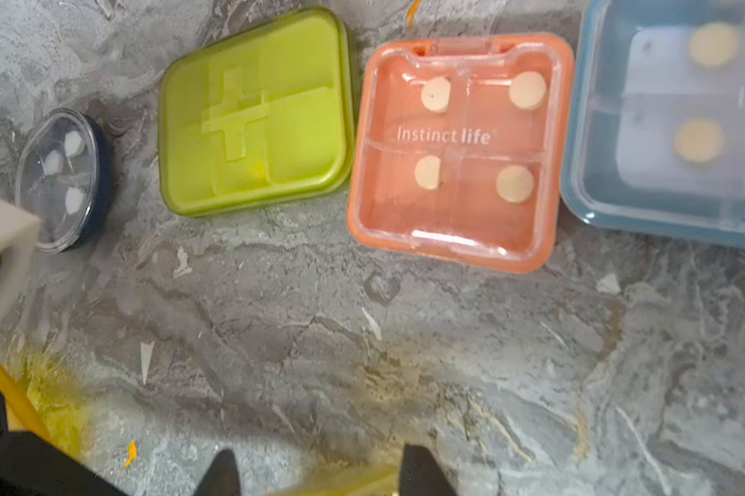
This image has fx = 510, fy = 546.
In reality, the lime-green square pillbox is 0.069 m wide.
